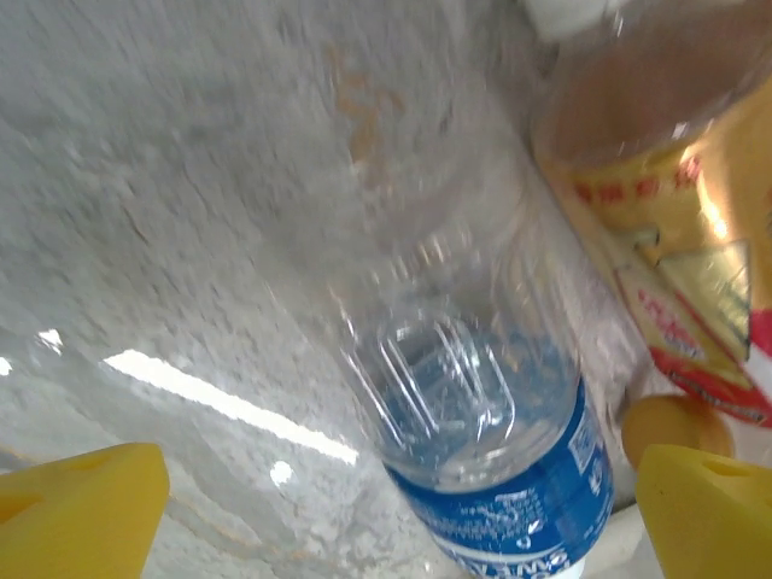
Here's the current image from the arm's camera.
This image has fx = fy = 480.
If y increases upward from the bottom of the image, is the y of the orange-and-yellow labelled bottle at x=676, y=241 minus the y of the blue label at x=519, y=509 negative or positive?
positive

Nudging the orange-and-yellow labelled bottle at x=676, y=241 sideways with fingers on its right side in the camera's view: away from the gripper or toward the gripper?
toward the gripper

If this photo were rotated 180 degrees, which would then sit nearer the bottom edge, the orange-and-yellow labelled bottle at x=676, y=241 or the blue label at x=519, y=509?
the orange-and-yellow labelled bottle

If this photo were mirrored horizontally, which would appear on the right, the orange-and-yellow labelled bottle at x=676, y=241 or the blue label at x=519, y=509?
the blue label

